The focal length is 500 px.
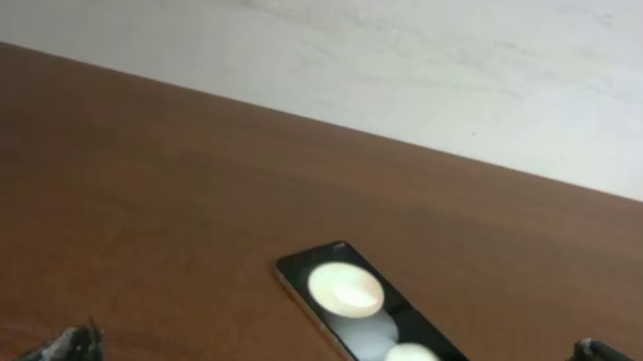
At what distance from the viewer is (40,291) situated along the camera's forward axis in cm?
31.1

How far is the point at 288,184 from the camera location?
1.577ft

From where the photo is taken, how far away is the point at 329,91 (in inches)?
23.79

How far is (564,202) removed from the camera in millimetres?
570

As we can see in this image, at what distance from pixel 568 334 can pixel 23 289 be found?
0.381 m

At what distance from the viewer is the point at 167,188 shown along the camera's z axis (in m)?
0.435

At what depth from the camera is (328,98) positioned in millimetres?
610

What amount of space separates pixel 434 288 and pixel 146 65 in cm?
44.4

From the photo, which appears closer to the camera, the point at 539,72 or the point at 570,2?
the point at 570,2

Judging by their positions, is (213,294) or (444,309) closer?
(213,294)

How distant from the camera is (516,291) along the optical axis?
407 mm

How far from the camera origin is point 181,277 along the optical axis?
346mm

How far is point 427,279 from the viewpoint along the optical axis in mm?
398

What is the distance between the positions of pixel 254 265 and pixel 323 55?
0.303 meters

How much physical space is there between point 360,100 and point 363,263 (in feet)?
0.895

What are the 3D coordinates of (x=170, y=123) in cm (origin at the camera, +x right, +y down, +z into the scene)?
(-16.1, -6.1, 54.2)

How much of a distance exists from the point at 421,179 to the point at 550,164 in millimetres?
188

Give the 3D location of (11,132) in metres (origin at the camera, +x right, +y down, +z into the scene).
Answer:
(-0.281, -0.044, 0.461)

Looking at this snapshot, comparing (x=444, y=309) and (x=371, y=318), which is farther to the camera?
(x=444, y=309)

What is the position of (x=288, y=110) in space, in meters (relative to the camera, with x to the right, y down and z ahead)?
(-0.040, -0.086, 0.624)

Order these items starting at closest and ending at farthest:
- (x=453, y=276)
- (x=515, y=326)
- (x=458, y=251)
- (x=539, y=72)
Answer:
(x=515, y=326)
(x=453, y=276)
(x=458, y=251)
(x=539, y=72)

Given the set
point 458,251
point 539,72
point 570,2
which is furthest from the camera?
point 539,72

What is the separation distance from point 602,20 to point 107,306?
54.6 centimetres
